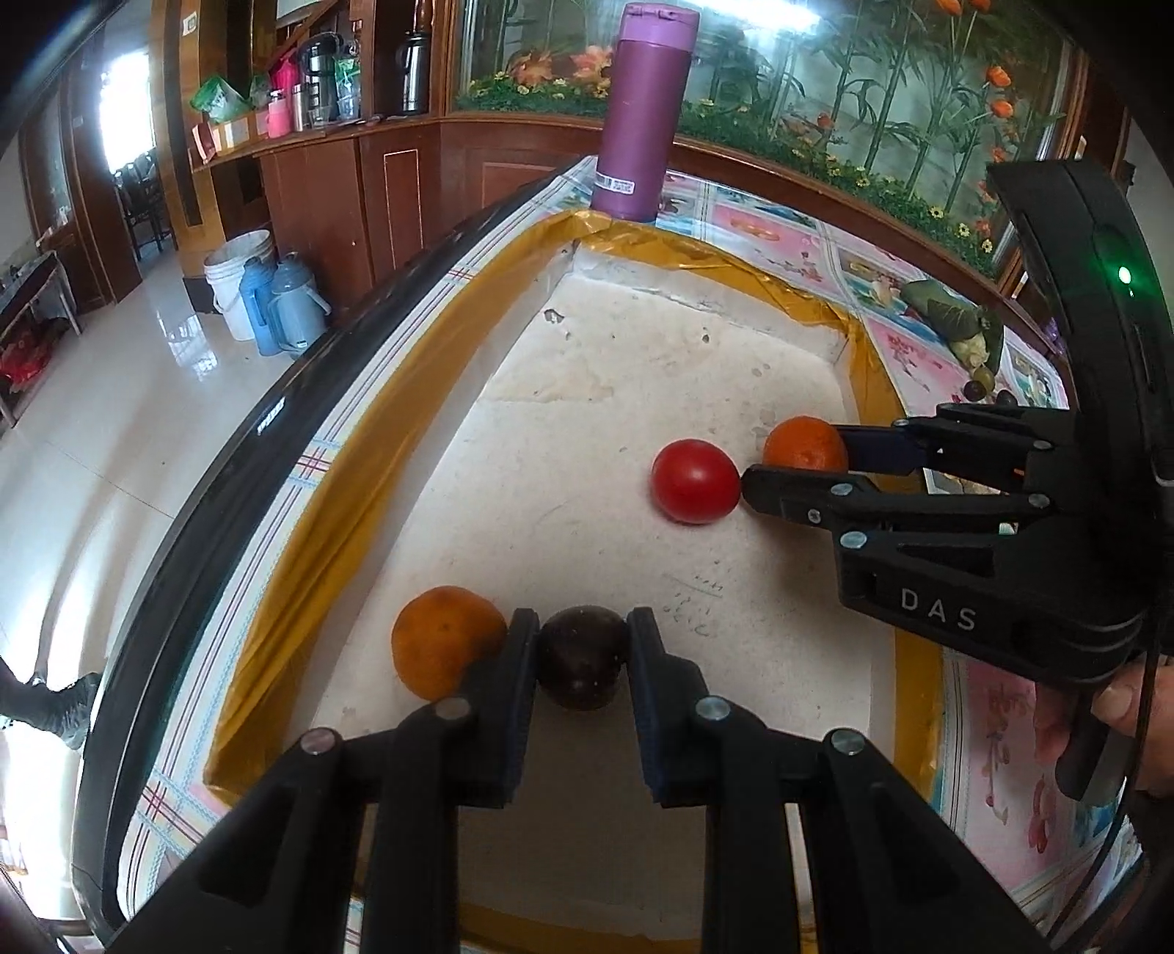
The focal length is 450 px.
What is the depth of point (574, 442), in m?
0.18
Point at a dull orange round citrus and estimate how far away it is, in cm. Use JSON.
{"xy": [446, 627], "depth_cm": 10.3}
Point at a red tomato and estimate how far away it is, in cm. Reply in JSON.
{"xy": [695, 481], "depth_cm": 14.7}
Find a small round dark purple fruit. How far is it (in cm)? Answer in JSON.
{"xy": [580, 641], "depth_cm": 10.8}
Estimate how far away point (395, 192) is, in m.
1.00
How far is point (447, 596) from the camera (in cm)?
11.1
